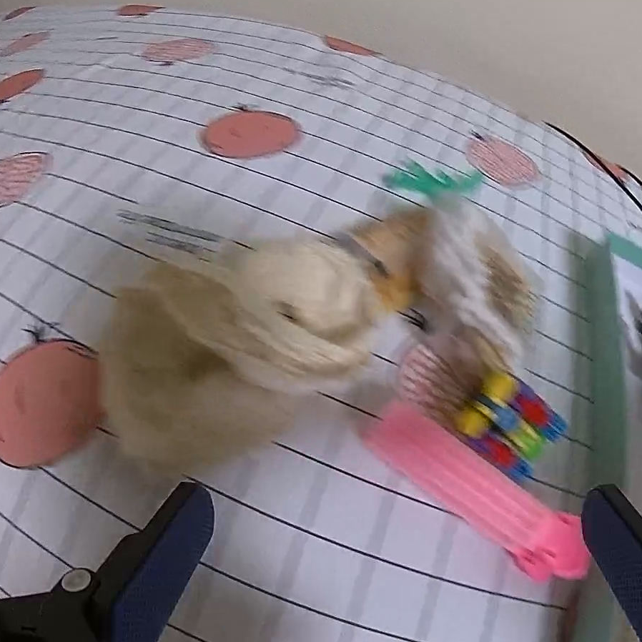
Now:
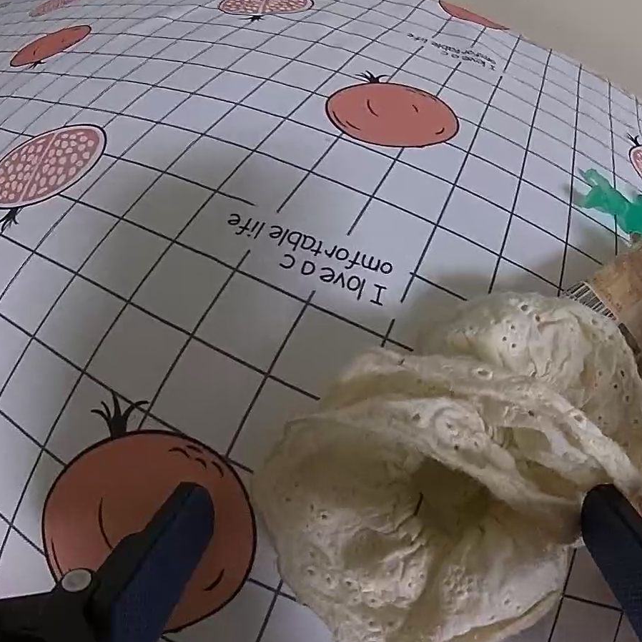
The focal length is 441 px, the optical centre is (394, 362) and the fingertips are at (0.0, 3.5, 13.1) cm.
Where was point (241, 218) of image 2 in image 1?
[128, 212]
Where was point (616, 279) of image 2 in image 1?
[381, 229]
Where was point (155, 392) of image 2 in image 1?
[62, 316]
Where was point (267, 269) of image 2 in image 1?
[139, 242]
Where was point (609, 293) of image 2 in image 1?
[370, 238]
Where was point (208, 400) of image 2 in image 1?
[92, 320]
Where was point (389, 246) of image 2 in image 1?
[223, 225]
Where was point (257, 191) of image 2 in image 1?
[142, 195]
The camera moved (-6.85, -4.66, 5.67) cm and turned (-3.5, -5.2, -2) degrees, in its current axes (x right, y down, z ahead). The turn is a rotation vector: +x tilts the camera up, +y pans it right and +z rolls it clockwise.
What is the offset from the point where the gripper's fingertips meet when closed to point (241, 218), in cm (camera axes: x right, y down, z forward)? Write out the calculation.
Same point in image 1: (128, 212)
Lens distortion: too large to triangulate
Estimated depth: about 15.4 cm
Right of the camera: about -5.8 cm
Down from the camera: about -5.5 cm
Offset = (right, down, depth) - fingertips = (-5.8, -5.5, 15.4) - (0.0, 3.5, 13.1) = (-5.8, -9.0, 2.3) cm
Between the fingers? no
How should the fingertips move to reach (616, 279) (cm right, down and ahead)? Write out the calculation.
Same point in image 1: (381, 229)
Lens distortion: too large to triangulate
Estimated depth: about 15.1 cm
Right of the camera: about 8.5 cm
Down from the camera: about -3.2 cm
Offset = (right, down, depth) - fingertips = (8.5, -3.2, 15.1) - (0.0, 3.5, 13.1) = (8.5, -6.7, 2.0) cm
Between the fingers? no
